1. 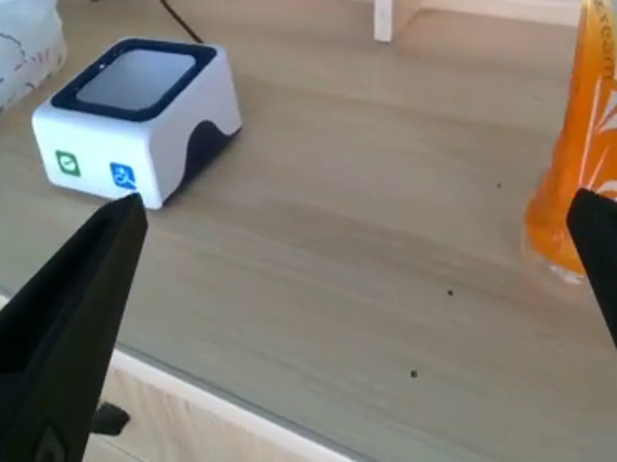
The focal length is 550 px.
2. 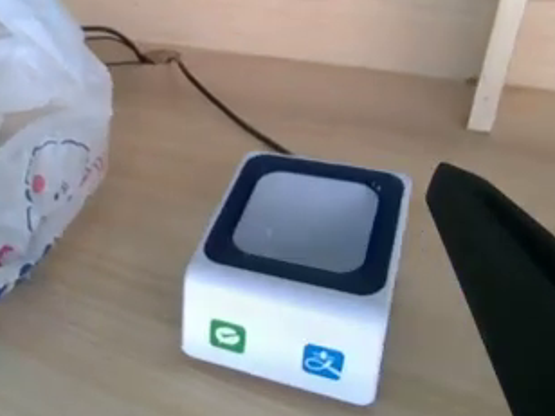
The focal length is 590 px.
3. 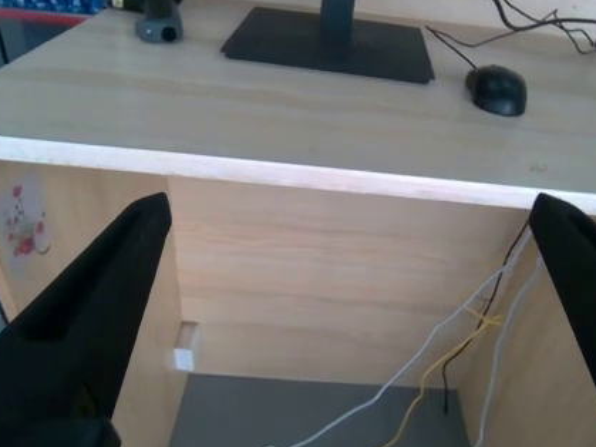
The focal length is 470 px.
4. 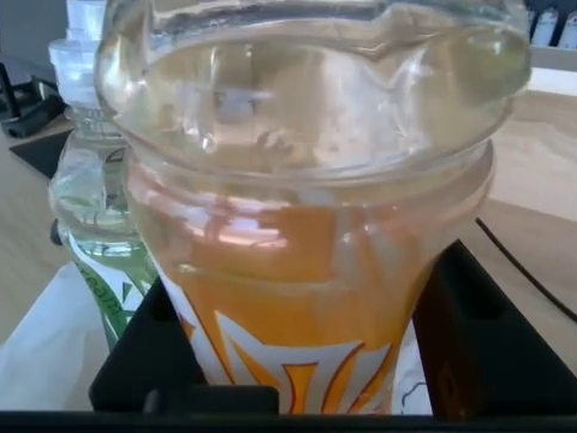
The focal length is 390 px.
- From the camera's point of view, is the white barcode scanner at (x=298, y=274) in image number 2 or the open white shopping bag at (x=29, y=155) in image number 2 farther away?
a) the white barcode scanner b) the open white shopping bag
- b) the open white shopping bag
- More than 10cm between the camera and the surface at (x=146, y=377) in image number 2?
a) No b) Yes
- b) Yes
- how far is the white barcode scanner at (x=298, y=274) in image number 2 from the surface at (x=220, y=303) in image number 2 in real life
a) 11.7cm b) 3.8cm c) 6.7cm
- b) 3.8cm
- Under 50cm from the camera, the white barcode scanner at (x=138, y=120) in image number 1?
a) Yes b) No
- a) Yes
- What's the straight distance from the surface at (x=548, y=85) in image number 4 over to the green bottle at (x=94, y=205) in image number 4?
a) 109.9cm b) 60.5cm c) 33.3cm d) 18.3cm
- c) 33.3cm
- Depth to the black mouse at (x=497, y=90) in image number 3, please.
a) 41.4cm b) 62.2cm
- a) 41.4cm
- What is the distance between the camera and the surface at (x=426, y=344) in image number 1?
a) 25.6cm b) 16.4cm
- a) 25.6cm
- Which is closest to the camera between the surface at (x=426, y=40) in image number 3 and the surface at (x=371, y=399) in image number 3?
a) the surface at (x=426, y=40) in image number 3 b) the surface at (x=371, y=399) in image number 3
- a) the surface at (x=426, y=40) in image number 3
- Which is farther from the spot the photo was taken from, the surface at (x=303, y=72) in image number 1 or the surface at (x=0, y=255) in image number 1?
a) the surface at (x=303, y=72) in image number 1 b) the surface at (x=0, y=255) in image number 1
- a) the surface at (x=303, y=72) in image number 1
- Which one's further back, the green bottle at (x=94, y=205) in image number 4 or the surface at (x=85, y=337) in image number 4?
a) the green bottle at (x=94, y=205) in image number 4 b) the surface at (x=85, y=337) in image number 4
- b) the surface at (x=85, y=337) in image number 4
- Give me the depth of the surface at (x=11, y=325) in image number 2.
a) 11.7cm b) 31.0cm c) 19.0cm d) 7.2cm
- b) 31.0cm
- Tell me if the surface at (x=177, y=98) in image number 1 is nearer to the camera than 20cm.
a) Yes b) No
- b) No
